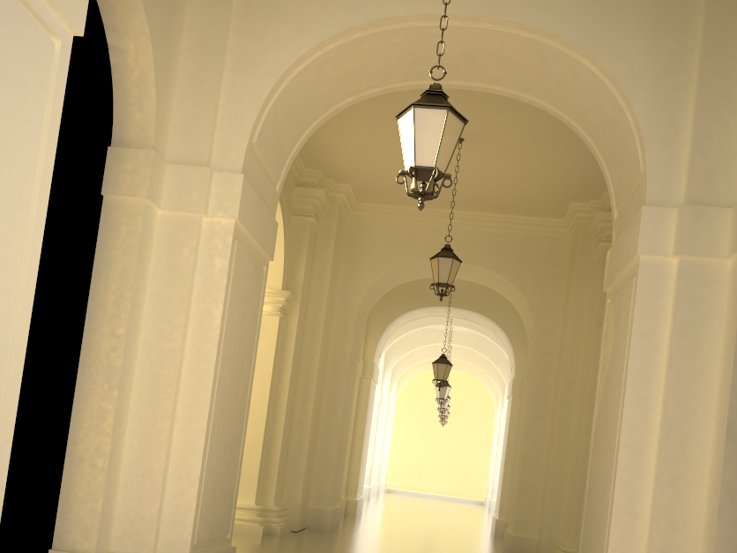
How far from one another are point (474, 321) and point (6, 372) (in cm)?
1796

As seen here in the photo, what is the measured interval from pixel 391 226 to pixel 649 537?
10485 mm

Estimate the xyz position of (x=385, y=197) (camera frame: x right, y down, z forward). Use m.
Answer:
(0.33, -1.50, 15.49)

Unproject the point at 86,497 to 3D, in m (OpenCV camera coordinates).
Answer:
(-2.43, 1.89, 6.38)

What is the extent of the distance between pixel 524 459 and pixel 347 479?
19.9 feet

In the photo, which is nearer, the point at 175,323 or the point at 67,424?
the point at 67,424

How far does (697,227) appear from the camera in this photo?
668 centimetres

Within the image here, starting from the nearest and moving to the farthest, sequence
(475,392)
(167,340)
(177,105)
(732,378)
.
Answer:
(732,378)
(167,340)
(177,105)
(475,392)

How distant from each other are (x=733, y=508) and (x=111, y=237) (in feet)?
18.5

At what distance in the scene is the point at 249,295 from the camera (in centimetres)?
791

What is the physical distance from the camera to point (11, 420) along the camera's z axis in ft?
12.4

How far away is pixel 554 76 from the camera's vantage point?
7.98 metres

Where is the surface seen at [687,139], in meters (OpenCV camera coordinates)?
(2.73, -1.14, 7.01)

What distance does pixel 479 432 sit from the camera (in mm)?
40742

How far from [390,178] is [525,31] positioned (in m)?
7.02

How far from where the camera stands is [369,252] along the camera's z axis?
1593 centimetres

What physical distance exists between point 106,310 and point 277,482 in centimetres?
739

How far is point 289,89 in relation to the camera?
309 inches

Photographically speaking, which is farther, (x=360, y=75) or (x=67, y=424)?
(x=360, y=75)

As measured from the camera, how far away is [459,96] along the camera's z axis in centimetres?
1117

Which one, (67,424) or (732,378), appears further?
(67,424)

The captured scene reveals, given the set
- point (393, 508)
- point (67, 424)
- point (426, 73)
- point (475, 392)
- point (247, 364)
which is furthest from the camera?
point (475, 392)

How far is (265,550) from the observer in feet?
35.5
